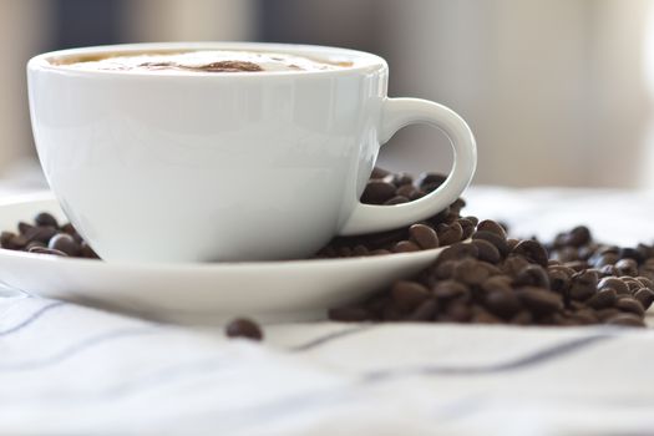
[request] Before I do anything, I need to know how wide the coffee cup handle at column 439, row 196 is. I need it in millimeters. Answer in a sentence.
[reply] The width across the coffee cup handle at column 439, row 196 works out to 26 mm.
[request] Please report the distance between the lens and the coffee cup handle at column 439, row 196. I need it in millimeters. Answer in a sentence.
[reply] The distance from the camera to the coffee cup handle at column 439, row 196 is 462 mm.
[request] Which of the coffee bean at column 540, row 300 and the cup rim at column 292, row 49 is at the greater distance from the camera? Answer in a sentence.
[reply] Of the two, the coffee bean at column 540, row 300 and the cup rim at column 292, row 49, the farther is the cup rim.
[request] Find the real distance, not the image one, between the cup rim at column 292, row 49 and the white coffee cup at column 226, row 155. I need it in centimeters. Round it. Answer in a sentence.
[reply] Measured in 3D, the distance from the cup rim at column 292, row 49 to the white coffee cup at column 226, row 155 is 8 cm.
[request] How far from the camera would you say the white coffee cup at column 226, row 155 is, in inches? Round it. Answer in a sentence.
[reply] The estimated depth of the white coffee cup at column 226, row 155 from the camera is 17 in.
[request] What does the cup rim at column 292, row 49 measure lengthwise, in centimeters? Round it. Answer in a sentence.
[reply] Measured end to end, the cup rim at column 292, row 49 is approximately 10 cm.
